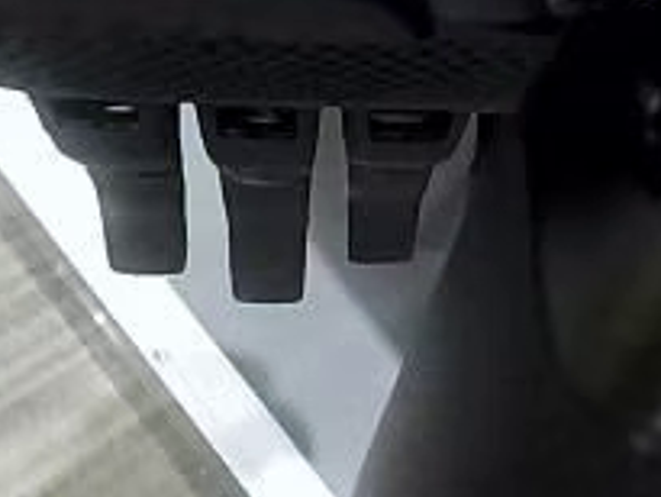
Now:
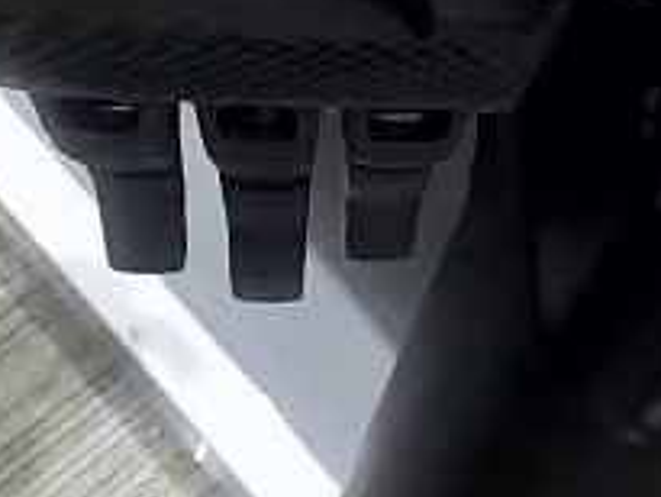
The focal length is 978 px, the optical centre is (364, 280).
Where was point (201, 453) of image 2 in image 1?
out of view
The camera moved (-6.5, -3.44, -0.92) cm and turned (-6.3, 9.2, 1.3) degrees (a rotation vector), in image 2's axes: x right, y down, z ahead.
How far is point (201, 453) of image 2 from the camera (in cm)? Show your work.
Same point in image 1: out of view, so can't triangulate
Estimated depth ≈ 62.1 cm
